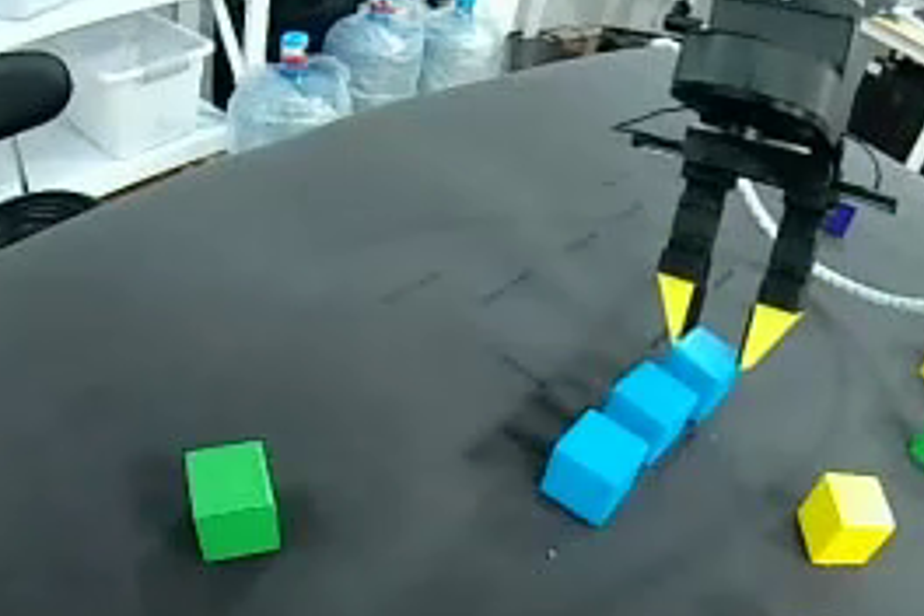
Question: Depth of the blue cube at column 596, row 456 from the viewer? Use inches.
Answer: 11.6 inches.

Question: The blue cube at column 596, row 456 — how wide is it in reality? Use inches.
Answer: 1.3 inches.

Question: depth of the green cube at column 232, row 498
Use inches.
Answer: 9.3 inches.

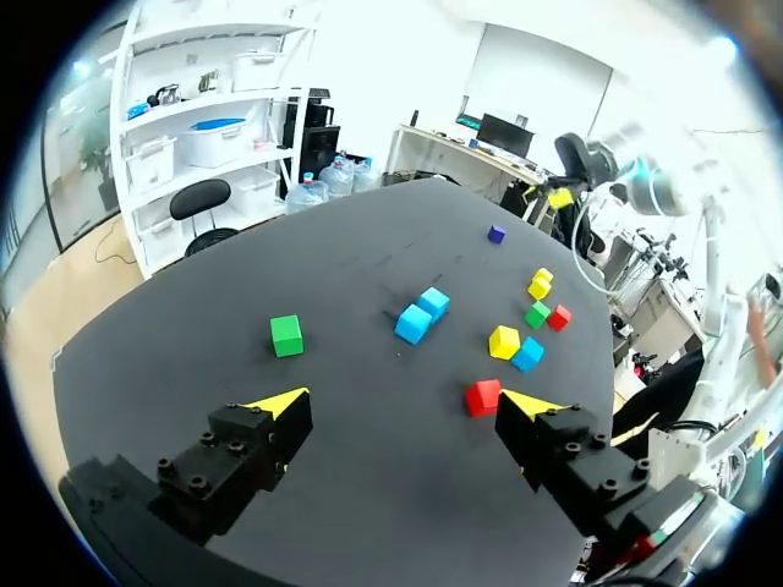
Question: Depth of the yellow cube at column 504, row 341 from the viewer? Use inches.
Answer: 11.9 inches.

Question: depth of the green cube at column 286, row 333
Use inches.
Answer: 9.4 inches.

